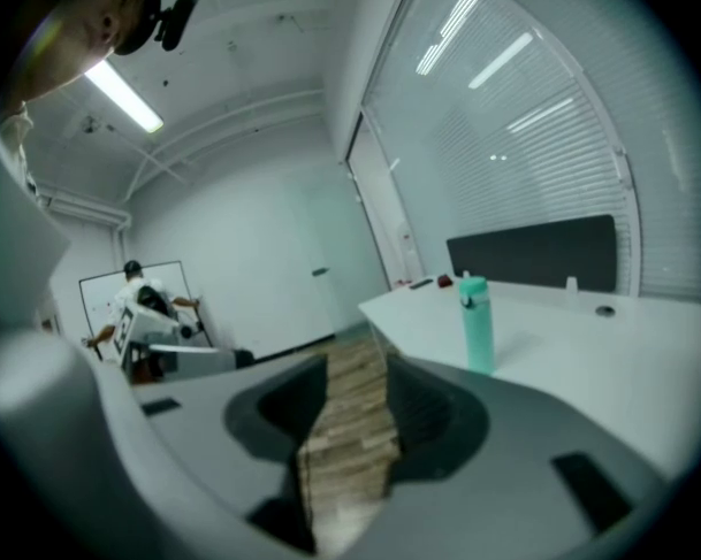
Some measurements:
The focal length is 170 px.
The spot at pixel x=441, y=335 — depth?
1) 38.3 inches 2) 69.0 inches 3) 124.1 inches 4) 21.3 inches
4
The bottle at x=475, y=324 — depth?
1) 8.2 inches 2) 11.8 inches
2
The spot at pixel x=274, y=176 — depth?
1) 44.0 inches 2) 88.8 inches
2
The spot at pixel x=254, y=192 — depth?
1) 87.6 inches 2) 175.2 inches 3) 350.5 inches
1
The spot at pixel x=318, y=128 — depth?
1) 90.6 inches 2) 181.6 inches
1
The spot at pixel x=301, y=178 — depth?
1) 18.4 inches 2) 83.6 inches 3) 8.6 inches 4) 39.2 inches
2
